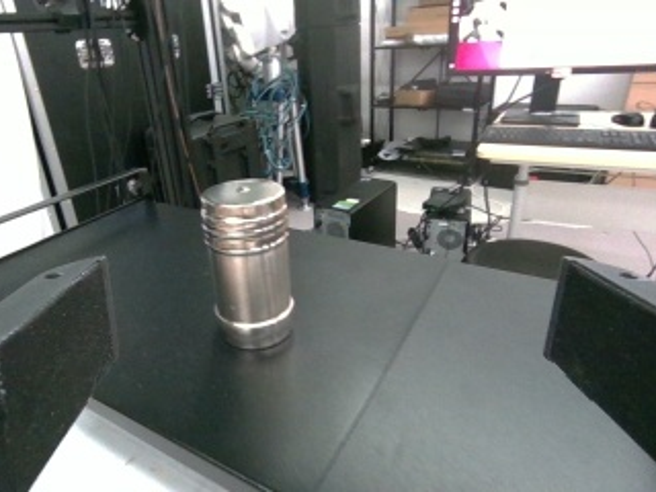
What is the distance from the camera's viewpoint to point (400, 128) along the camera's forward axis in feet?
10.825

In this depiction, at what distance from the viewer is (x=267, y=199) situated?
20.0 centimetres

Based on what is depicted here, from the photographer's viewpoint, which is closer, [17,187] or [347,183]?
[17,187]

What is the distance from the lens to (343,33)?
223.8 cm

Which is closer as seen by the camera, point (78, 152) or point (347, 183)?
point (78, 152)

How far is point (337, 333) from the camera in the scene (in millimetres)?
240

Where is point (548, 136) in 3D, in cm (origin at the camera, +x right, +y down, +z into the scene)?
(60.0, -30.1, 127.0)

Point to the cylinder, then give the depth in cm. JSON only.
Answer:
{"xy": [251, 265], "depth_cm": 20.7}

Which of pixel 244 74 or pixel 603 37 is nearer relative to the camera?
pixel 603 37

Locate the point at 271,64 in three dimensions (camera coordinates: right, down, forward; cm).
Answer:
(-29.6, -94.7, 230.0)

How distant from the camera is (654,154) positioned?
3.647 ft

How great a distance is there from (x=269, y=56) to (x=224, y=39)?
0.300 meters

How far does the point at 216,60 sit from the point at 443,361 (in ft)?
7.979

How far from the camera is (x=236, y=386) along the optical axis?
0.204 m

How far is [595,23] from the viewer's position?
129.8 cm

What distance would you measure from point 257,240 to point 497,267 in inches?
37.93

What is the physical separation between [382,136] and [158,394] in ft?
10.999

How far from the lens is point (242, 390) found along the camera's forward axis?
0.202m
